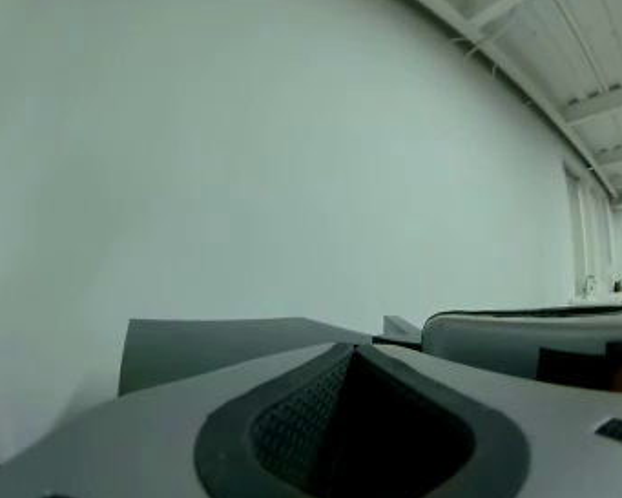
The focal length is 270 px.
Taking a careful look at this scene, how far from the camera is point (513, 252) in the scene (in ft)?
5.04

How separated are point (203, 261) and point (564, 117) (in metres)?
3.50

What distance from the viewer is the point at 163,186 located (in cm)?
73.8

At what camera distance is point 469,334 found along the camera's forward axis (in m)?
0.10

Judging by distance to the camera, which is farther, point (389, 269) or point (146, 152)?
point (389, 269)

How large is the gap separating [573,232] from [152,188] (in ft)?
13.05

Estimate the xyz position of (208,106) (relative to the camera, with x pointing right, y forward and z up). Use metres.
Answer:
(-0.335, 0.786, 0.438)

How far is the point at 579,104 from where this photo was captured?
184.0cm

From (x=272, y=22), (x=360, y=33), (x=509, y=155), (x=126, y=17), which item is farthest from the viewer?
(x=509, y=155)

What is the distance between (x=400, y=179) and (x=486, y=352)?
1.12m

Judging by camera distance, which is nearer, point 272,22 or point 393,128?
point 272,22

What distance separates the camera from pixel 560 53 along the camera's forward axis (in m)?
1.36

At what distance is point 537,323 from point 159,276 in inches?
32.48

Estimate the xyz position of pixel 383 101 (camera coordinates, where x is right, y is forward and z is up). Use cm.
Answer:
(31.8, 109.3, 66.4)

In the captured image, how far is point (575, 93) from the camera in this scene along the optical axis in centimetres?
174.6

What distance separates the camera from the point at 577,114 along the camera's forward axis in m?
1.88

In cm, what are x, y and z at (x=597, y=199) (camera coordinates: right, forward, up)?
(484.1, 316.7, 67.9)

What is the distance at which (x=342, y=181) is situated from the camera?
0.99 metres

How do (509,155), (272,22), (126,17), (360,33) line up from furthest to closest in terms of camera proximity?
(509,155) > (360,33) > (272,22) > (126,17)

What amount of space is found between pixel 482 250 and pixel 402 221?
0.64 m

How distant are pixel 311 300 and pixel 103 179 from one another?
71.7 cm

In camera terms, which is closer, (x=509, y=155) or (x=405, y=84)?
(x=405, y=84)

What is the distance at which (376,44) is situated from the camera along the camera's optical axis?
1.09 m
